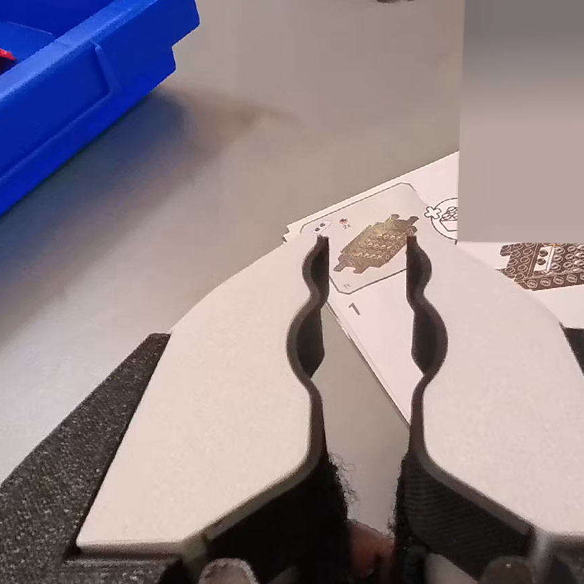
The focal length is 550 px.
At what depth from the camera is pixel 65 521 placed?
7.1 centimetres

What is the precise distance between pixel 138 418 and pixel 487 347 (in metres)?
0.06

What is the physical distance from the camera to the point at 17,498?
75 mm

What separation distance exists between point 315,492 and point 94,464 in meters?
0.03

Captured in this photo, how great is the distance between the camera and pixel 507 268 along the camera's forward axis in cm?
20.7

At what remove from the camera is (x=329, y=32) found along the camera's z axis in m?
0.34

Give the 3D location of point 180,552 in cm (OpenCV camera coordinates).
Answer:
(-1.2, 2.9, 6.6)

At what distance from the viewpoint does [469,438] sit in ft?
0.24

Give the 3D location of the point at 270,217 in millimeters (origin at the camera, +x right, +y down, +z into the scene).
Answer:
(-7, -33, 243)

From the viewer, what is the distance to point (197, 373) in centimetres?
9.1

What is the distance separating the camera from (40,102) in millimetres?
225

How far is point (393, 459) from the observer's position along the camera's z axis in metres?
0.17

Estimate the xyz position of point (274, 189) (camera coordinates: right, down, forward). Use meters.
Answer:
(-0.005, -0.047, 0.254)

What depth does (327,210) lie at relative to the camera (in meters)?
0.24

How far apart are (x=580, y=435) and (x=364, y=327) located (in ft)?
0.43

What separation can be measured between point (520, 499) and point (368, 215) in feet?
0.59
